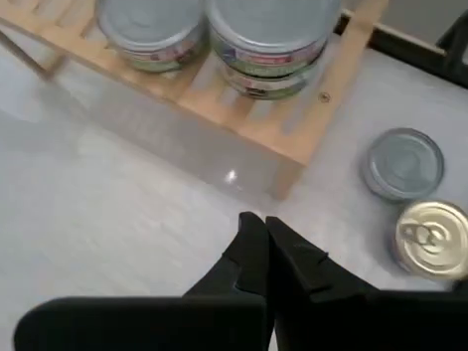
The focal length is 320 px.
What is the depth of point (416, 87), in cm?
43.3
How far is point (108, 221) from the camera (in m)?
0.400
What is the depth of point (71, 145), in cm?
42.8
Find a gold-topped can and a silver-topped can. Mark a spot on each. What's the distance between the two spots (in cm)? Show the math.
Gold-topped can: at (437, 238), depth ≈ 33.5 cm
Silver-topped can: at (400, 164), depth ≈ 37.5 cm
Gap in the image plane ≈ 8.1 cm
Depth gap = 37.5 − 33.5 = 4.0 cm
Straight-line distance = √(gap in the image plane² + depth gap²) = √(8.1² + 4.0²) = 9.0 cm
